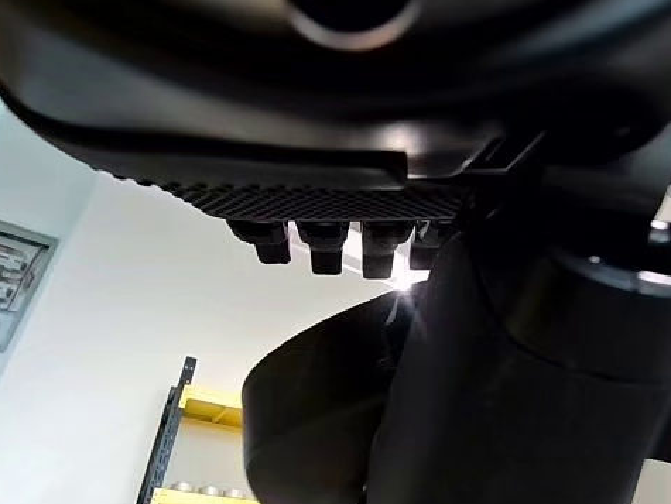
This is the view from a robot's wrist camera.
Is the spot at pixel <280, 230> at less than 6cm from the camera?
no

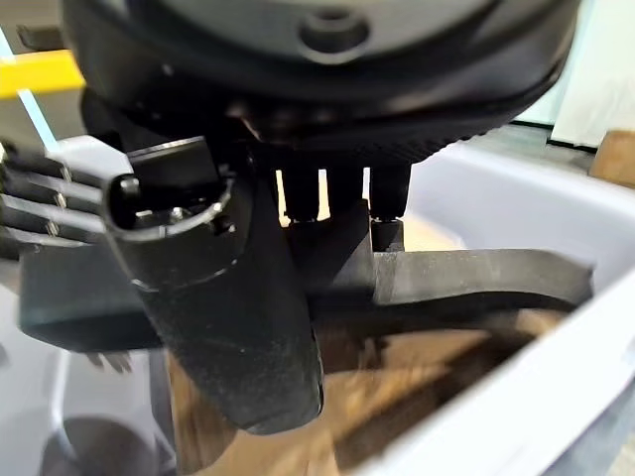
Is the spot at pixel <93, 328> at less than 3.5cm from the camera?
no

